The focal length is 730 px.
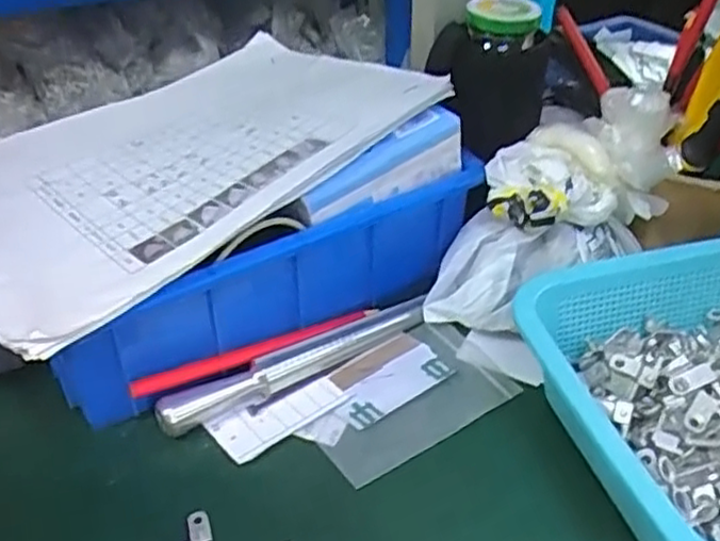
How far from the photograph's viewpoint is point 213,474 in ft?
1.269

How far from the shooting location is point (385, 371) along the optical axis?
0.445m

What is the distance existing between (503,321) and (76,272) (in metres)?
0.250

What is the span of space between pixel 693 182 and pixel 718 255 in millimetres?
47

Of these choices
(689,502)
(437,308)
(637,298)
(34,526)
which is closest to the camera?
(689,502)

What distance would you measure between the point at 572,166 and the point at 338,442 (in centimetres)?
22.1

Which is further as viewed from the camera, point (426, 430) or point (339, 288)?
point (339, 288)

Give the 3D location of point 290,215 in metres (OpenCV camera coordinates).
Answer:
(-0.040, -0.031, 0.414)

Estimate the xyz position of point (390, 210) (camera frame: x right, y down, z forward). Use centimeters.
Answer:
(1.9, -3.7, 44.6)

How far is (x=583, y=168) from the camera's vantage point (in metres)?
0.450

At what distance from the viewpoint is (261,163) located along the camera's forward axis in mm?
437

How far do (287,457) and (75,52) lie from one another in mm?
2633

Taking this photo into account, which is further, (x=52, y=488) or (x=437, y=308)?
(x=437, y=308)

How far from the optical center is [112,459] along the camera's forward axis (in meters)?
0.400

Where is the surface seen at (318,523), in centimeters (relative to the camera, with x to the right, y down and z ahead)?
(-2.0, 12.4, 35.7)

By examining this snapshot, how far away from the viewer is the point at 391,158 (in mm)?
440

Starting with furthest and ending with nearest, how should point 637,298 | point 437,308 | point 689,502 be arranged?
1. point 437,308
2. point 637,298
3. point 689,502

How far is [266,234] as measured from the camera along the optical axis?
0.412 meters

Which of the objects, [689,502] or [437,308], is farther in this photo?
[437,308]

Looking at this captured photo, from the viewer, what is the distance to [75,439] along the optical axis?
1.352 ft

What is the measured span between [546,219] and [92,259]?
25.9cm

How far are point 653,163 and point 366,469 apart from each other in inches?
9.27

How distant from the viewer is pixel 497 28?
1.514 feet
